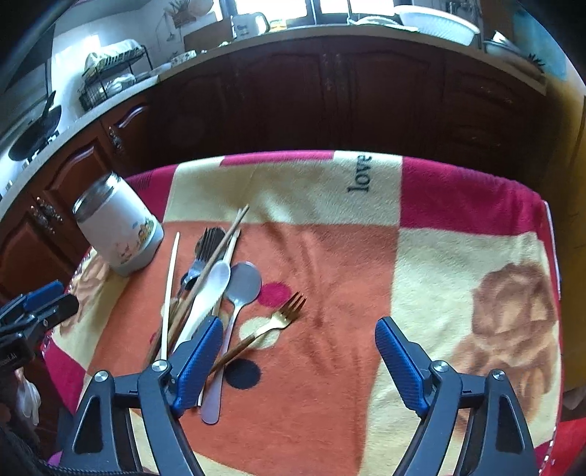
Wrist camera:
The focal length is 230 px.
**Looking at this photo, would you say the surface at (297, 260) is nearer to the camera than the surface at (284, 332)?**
No.

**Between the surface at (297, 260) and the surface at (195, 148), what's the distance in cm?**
114.2 cm.

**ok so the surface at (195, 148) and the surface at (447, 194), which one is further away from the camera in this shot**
The surface at (195, 148).

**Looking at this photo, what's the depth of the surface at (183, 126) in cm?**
92.0 cm.

